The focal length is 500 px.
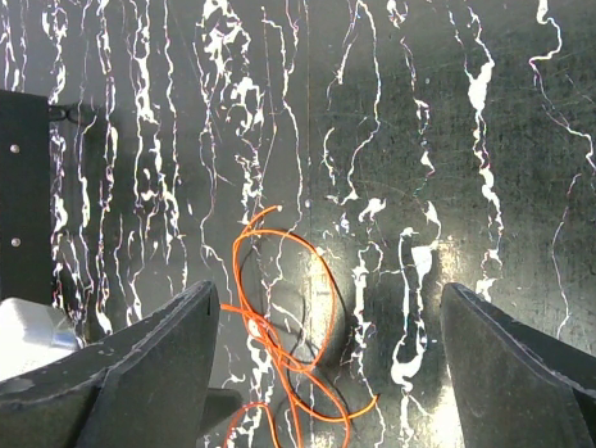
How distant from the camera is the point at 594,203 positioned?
0.253m

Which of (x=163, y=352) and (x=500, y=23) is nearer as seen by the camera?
(x=163, y=352)

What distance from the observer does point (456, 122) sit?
29.8 centimetres

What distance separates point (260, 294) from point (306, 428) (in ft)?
0.350

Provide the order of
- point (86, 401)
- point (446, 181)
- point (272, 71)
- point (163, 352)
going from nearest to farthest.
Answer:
point (86, 401)
point (163, 352)
point (446, 181)
point (272, 71)

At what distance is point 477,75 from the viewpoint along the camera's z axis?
0.290 metres

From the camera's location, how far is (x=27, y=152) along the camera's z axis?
53.9 cm

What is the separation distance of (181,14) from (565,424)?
0.459 metres

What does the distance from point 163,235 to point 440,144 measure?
0.907 feet

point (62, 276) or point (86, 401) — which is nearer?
point (86, 401)

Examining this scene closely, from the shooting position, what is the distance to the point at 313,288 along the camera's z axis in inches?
14.50

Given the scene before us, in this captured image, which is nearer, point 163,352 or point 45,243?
point 163,352

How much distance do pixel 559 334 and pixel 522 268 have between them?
1.59 inches

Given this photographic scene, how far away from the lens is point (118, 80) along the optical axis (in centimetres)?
50.9

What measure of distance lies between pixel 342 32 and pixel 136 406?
1.022ft

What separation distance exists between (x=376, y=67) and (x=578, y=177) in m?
0.146

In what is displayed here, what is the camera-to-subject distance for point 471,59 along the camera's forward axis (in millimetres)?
292

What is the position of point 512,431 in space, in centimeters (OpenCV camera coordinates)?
(3.9, 3.8, 8.8)

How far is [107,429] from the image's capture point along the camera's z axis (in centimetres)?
7.7

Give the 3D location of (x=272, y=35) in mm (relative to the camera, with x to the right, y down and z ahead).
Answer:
(-19, -144, 386)

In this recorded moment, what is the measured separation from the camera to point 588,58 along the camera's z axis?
0.828 ft

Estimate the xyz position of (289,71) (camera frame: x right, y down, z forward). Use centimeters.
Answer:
(-0.6, -11.4, 37.7)

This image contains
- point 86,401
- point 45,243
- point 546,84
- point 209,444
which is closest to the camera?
point 86,401
